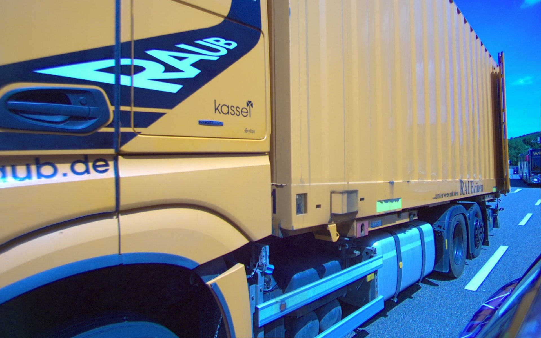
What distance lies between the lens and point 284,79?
1.55 m

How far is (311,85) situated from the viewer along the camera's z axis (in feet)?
5.51

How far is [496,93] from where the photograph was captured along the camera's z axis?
6.18 meters

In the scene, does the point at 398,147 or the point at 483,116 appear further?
the point at 483,116

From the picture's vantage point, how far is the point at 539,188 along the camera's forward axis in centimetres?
1946

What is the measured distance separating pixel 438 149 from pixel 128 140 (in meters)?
3.49

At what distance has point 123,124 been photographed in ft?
4.36

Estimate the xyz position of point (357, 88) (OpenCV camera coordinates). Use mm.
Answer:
(630, -518, 1951)

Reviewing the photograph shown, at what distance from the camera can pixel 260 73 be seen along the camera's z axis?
1.59 metres

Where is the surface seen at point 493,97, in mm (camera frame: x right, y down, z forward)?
(4731, -1372, 5846)

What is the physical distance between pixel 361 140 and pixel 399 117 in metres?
1.00

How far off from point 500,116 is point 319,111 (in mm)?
6874

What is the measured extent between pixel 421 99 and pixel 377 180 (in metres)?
1.35

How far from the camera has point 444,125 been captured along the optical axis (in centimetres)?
358

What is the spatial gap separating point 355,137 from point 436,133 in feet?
7.02

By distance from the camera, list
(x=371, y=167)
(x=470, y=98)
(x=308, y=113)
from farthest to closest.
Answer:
(x=470, y=98)
(x=371, y=167)
(x=308, y=113)

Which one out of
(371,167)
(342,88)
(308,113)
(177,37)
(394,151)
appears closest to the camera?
(177,37)

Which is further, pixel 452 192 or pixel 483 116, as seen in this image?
pixel 483 116

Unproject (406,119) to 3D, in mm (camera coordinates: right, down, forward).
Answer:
(1400, -448, 2803)

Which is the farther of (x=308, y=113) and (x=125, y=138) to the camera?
(x=308, y=113)

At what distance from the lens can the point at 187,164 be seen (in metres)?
1.57

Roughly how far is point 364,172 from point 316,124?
1.78 feet

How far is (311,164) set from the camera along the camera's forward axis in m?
2.11
